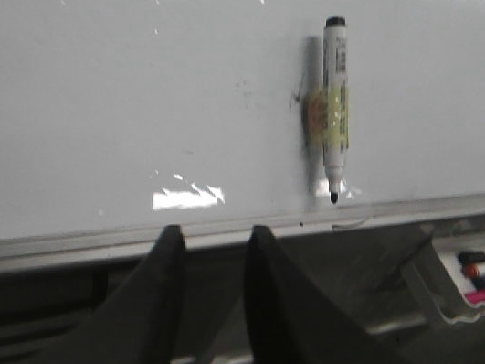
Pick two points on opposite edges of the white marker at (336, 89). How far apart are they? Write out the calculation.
Physical size ≈ 12.7 cm
Edges: (336, 16), (336, 201)
Size in the image = 201 - 16 = 185 px
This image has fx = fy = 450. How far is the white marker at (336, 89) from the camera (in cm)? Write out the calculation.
Distance from the camera = focal length * physical size / size in the image = 450 * 12.7 / 185 = 30.9 cm
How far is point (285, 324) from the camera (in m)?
0.083
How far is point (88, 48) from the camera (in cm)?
26.7
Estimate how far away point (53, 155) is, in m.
0.258
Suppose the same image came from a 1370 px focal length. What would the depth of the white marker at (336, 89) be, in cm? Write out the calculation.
Distance from the camera = focal length * physical size / size in the image = 1370 * 12.7 / 185 = 94.0 cm
